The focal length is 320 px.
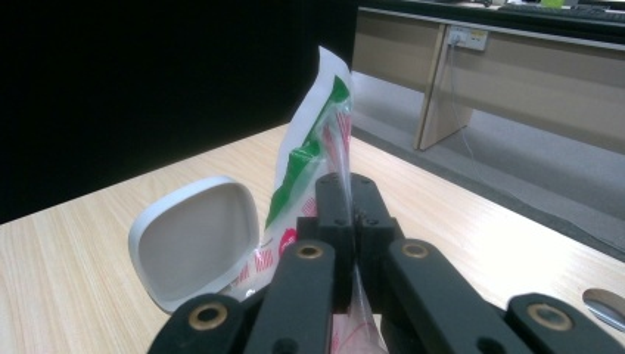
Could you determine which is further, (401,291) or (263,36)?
(263,36)

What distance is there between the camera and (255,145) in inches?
22.54

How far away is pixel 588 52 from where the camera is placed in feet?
3.71

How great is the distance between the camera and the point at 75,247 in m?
0.37

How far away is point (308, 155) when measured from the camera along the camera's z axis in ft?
0.45

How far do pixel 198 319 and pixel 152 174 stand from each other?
490 mm

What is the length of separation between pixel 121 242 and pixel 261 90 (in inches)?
33.09

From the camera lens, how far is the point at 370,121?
230.6 cm

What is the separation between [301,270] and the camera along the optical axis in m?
0.07

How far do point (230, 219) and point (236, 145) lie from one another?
390 mm

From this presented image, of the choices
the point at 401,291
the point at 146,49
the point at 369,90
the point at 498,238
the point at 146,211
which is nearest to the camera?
the point at 401,291

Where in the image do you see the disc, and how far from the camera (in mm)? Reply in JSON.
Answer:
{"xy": [606, 307], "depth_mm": 318}

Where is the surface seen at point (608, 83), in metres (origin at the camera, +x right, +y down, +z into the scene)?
(1.050, -0.336, 1.125)

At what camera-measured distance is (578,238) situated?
4.452 ft

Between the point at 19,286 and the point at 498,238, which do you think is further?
the point at 498,238

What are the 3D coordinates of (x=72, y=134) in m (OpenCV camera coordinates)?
(-0.548, -0.100, 0.730)

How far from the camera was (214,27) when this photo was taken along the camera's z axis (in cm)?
90.5

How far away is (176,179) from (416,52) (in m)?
1.51

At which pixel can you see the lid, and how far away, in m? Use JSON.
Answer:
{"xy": [195, 247], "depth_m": 0.186}
